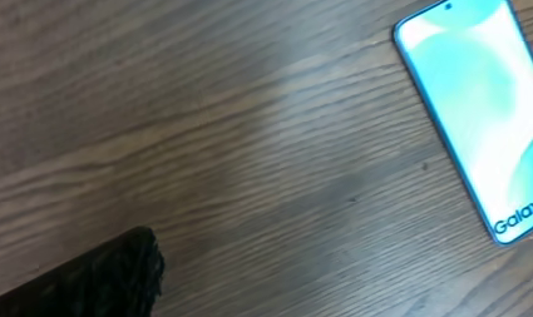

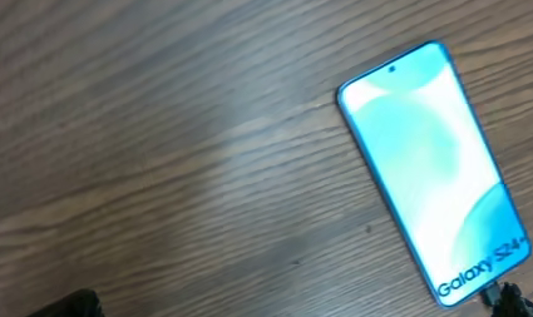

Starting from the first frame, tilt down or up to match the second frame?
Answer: up
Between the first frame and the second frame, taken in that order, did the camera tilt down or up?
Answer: up
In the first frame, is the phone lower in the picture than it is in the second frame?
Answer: no
